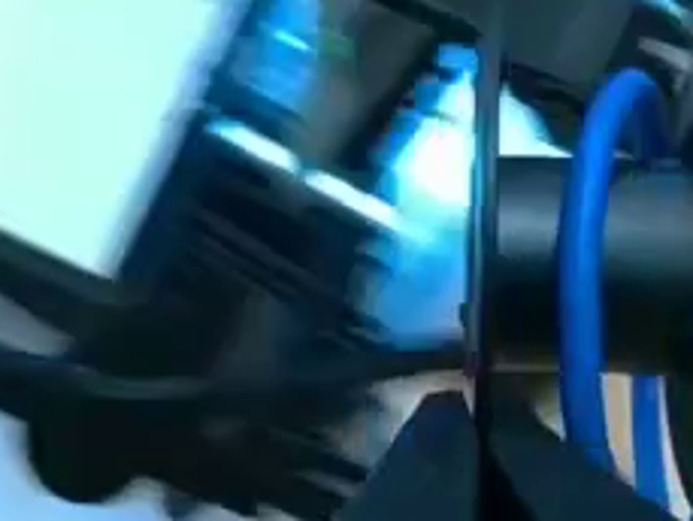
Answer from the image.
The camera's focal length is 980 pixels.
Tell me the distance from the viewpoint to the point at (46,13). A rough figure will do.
about 282 centimeters
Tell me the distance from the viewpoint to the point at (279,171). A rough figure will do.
about 313 centimeters
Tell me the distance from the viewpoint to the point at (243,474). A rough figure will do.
about 67 centimeters
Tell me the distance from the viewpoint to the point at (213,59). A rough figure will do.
about 300 centimeters
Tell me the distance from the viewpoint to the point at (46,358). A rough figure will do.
about 64 centimeters
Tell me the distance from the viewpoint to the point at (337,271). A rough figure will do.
about 311 centimeters
